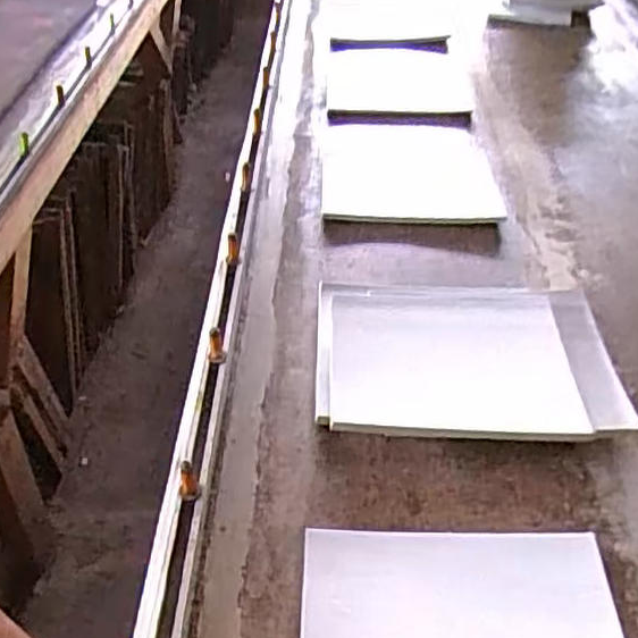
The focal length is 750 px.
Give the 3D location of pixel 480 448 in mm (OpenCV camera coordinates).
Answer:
(167, 134, 797)

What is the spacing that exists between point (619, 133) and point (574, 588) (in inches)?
34.16

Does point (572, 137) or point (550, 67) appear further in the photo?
point (550, 67)

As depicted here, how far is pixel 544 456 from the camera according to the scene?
2.601 feet

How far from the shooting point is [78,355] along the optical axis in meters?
1.81

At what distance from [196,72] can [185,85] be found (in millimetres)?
66

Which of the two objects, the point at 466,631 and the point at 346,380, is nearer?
the point at 466,631

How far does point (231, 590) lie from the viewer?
2.251 ft

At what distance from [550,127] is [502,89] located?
0.14 metres

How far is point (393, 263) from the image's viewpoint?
101.0 cm

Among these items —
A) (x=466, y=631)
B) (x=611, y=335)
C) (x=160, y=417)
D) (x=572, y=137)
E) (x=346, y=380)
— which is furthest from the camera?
(x=160, y=417)

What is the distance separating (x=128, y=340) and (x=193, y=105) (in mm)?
1192

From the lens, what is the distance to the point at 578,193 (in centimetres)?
115.2

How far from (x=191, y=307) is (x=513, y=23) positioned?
3.634 feet

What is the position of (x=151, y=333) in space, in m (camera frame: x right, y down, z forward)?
(-0.460, 0.038, 2.042)

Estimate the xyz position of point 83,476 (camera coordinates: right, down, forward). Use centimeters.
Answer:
(-52.9, 35.2, 166.9)

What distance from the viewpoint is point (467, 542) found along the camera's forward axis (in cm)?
71.2

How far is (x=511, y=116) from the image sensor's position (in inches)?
52.54

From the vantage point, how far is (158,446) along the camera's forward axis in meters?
1.81

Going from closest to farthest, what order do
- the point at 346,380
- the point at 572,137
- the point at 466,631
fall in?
the point at 466,631
the point at 346,380
the point at 572,137

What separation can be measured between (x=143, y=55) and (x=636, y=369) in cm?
151.8

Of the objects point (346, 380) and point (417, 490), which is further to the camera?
point (346, 380)

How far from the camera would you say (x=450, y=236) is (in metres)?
1.07
